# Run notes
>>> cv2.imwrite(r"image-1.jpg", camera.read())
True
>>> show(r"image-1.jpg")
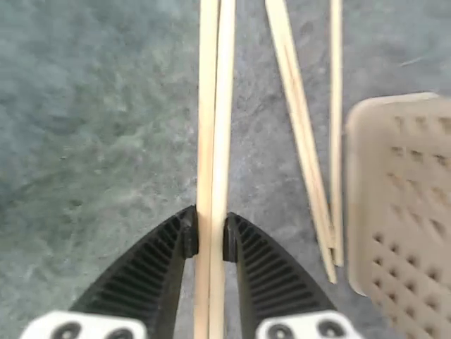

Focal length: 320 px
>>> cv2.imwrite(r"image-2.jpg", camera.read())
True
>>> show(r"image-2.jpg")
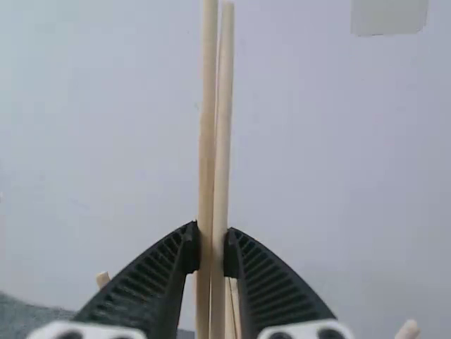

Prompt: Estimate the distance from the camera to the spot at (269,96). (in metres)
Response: 0.343 m

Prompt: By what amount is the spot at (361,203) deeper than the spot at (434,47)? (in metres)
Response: 0.056 m

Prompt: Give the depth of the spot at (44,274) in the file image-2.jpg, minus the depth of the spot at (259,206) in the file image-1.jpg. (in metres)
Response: 0.320 m

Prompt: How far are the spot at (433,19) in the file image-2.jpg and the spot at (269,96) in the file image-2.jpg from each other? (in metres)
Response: 0.160 m

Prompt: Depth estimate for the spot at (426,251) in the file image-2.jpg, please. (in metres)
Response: 0.331 m

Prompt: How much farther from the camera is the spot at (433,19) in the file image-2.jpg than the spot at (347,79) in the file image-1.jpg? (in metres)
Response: 0.086 m

